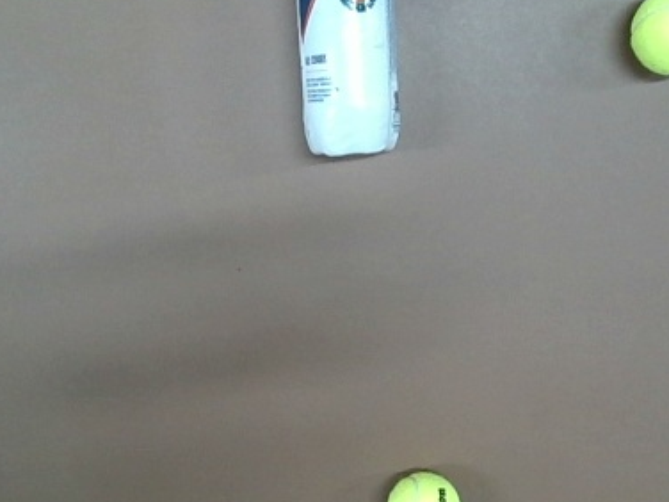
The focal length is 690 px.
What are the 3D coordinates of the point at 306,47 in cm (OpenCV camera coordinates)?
(-2.0, -14.9, 51.5)

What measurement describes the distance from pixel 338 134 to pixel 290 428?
285mm

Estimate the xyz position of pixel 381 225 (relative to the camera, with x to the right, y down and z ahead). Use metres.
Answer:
(0.041, -0.022, 0.602)

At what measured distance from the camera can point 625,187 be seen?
58.6 centimetres

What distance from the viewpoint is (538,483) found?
64.5cm

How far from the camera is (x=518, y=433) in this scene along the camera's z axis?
63.4 centimetres

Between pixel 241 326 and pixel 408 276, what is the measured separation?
0.157 meters

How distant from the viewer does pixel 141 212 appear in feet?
1.990

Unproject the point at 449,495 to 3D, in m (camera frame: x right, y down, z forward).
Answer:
(0.103, 0.221, 0.606)

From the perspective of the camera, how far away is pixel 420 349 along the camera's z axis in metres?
0.622

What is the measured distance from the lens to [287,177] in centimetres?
59.6

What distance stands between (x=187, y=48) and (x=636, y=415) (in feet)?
1.694

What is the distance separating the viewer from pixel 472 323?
61.5 centimetres

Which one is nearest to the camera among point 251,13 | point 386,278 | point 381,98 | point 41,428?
point 381,98

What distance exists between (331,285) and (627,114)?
28.9 cm

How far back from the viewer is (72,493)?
664 millimetres

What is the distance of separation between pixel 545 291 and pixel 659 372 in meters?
0.135

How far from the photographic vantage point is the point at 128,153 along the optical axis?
23.50 inches

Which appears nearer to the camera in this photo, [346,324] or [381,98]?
[381,98]

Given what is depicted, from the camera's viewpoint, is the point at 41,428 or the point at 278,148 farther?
the point at 41,428

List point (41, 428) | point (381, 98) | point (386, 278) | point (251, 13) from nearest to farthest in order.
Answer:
1. point (381, 98)
2. point (251, 13)
3. point (386, 278)
4. point (41, 428)

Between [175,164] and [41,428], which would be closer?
[175,164]

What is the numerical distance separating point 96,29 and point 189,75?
8.3 centimetres
